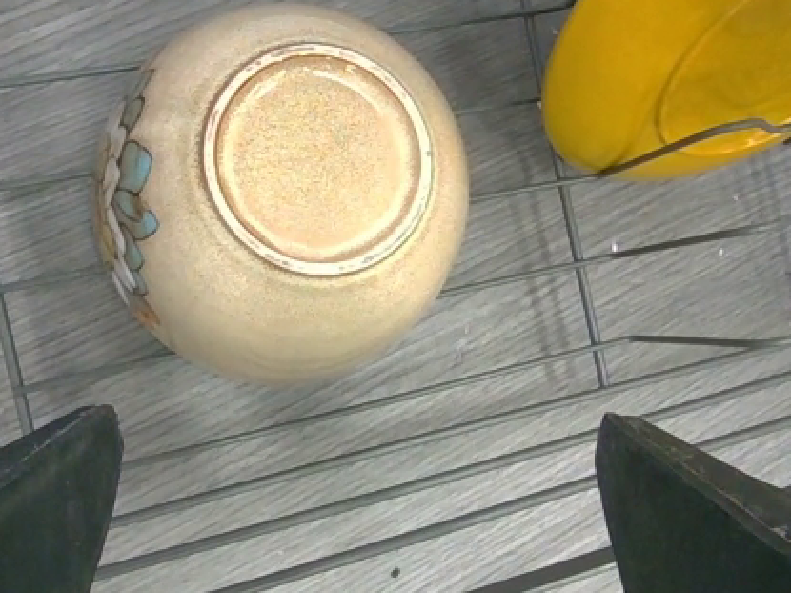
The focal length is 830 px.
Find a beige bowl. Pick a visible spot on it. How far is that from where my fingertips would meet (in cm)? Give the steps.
Where the fingertips would meet: at (352, 429), depth ≈ 14.9 cm
Beige bowl: at (283, 193), depth ≈ 20.3 cm
Ahead = object depth - fingertip depth = 20.3 - 14.9 = 5.4 cm
Right of the fingertips ≈ -1.8 cm
Down from the fingertips ≈ -5.1 cm
Straight-line distance = √(ahead² + right² + down²) = √(5.4² + (-1.8)² + (-5.1)²) = 7.6 cm
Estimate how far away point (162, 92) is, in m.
0.207
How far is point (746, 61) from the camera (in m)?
0.245
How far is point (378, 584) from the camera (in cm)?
29.6
